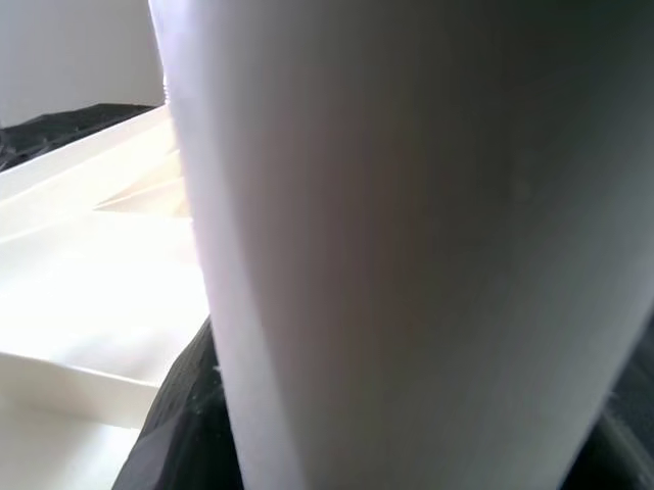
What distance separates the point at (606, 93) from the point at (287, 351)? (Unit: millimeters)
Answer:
50 mm
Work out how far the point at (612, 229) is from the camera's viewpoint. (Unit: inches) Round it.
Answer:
2 in
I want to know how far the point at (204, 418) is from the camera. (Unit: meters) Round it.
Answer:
0.06 m
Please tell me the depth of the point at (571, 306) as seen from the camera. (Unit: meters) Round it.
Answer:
0.05 m
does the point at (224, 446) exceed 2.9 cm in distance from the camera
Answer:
yes
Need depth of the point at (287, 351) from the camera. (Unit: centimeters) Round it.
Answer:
6 cm
